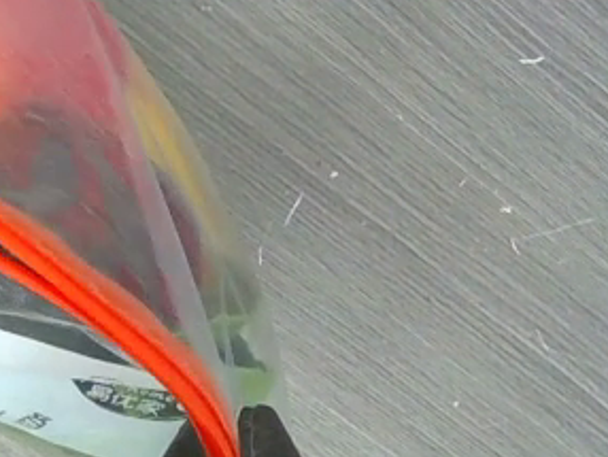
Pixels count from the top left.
distance camera the surface at column 328, row 211
Tell me briefly.
=> It's roughly 393 millimetres from the lens.
distance from camera to the surface at column 575, row 213? Tell me briefly.
=> Maybe 421 millimetres.
What's the camera's distance to the surface at column 237, row 111? Tell me briefly.
=> It's roughly 385 millimetres from the lens.
